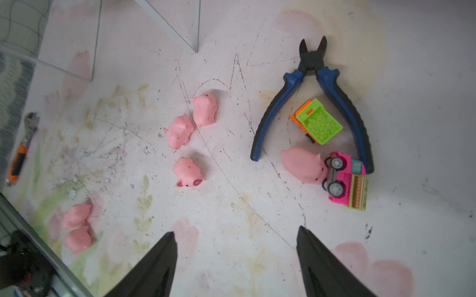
### Which way in the image, up or down, should the robot move the green-and-orange truck to put it at the tipped pink car?
Down.

### Gripper to the right of the tipped pink car? True or false?
False.

### i'm wondering: would 19 centimetres forward take the fingertips past the green-and-orange truck? True or false?
True.

### In the direction the gripper is pointing, would moving 3 centimetres leave the fingertips short of the tipped pink car? True or false?
True.

### To close up the space between the gripper and the green-and-orange truck, which way should the gripper move sideways?
Right.

